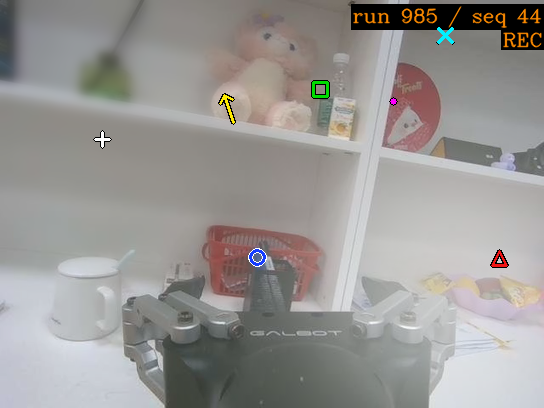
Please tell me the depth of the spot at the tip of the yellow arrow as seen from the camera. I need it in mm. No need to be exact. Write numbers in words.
Five hundred eighty-eight millimetres.
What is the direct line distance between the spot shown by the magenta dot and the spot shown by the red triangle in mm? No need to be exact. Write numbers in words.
Five hundred ninety-four millimetres.
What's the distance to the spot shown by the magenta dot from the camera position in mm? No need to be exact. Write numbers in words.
Seven hundred seventy-four millimetres.
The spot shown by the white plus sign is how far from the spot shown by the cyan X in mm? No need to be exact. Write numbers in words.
Eight hundred seventy millimetres.
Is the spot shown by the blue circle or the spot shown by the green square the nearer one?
The spot shown by the blue circle.
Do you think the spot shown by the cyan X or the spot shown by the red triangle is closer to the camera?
The spot shown by the cyan X.
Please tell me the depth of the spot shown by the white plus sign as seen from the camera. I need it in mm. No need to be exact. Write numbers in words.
Seven hundred fifty-seven millimetres.
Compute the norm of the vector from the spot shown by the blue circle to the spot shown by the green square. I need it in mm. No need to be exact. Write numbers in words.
Three hundred eighty-three millimetres.
